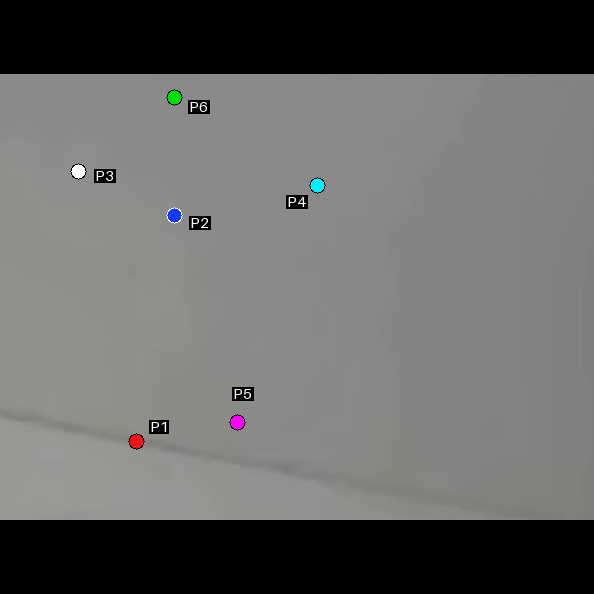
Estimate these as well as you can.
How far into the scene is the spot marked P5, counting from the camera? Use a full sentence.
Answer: The spot marked P5 appears at a camera distance of 579 mm.
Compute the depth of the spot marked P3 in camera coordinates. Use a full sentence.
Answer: In this image, the depth of the spot marked P3 is roughly 569 mm.
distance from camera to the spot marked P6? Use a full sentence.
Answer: Relative to the camera, the spot marked P6 sits at a depth of 550 mm.
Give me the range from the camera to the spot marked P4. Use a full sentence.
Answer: The distance from the camera to the spot marked P4 is 543 mm.
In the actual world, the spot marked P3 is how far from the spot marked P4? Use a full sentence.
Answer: The estimated distance from the spot marked P4 to the spot marked P3 is 150 mm.
